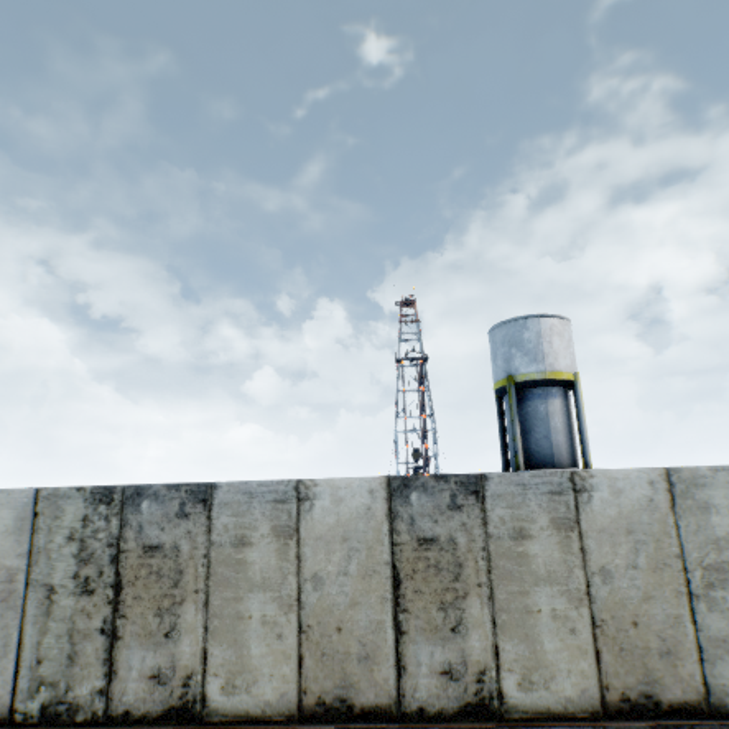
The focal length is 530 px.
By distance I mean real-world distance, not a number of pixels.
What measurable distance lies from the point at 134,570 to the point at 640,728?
659cm

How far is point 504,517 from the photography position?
6.89 m

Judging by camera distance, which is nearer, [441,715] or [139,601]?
[441,715]

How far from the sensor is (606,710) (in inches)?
245

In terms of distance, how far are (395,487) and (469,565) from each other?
1363mm

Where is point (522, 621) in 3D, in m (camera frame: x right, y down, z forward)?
(1.99, 3.24, 6.53)

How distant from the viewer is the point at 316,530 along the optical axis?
22.8ft

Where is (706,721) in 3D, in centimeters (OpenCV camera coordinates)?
(405, 423, 612)

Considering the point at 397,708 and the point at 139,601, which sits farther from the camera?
the point at 139,601

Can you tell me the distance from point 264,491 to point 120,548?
207 cm

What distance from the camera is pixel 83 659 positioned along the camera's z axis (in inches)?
260

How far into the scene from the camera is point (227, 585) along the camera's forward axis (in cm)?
679

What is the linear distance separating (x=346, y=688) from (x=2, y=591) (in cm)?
476

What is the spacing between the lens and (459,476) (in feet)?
23.2

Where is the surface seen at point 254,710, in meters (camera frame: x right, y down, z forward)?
(-1.37, 4.31, 6.36)

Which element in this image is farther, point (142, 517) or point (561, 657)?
point (142, 517)

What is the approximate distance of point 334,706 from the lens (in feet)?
20.8

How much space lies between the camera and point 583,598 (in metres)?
6.57

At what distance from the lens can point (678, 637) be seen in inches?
252

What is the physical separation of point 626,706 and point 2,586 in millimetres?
8125

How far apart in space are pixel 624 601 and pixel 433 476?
280cm
